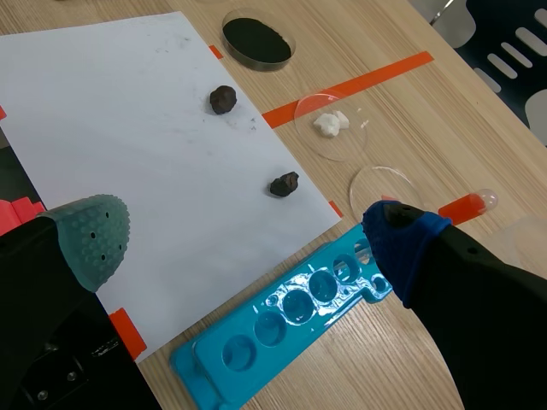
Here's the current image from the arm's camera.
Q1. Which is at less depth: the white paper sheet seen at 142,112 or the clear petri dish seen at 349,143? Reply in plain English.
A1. Of the clear petri dish seen at 349,143 and the white paper sheet seen at 142,112, the one nearer the lens is the white paper sheet.

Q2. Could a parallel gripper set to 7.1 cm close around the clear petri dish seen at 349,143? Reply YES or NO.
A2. NO

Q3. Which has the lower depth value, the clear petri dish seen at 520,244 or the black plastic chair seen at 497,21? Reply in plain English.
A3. Of the clear petri dish seen at 520,244 and the black plastic chair seen at 497,21, the camera is closer to the clear petri dish.

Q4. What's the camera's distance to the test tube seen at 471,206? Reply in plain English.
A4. The test tube seen at 471,206 appears at a camera distance of 27.6 cm.

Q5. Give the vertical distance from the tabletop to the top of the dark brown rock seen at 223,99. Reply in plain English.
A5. The top of the dark brown rock seen at 223,99 is 2.1 cm above the tabletop.

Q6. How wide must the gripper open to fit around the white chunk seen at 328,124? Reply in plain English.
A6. The white chunk seen at 328,124 is approximately 2.8 cm in width.

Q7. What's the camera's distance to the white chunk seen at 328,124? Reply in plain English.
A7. Measured from the camera, the white chunk seen at 328,124 is 36.0 cm away.

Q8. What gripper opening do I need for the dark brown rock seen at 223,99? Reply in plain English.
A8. To grasp the dark brown rock seen at 223,99, the gripper must open about 2.7 cm.

